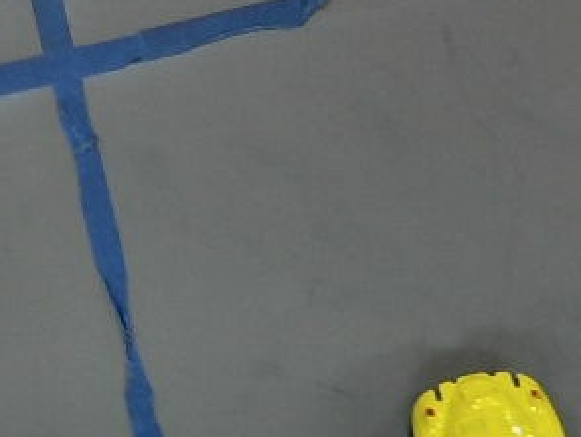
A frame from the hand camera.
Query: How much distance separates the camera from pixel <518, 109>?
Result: 11 inches
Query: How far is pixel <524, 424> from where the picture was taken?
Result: 11 inches
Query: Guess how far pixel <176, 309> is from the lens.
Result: 12 inches
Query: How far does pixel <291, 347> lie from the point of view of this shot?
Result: 12 inches
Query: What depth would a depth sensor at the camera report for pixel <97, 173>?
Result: 12 inches
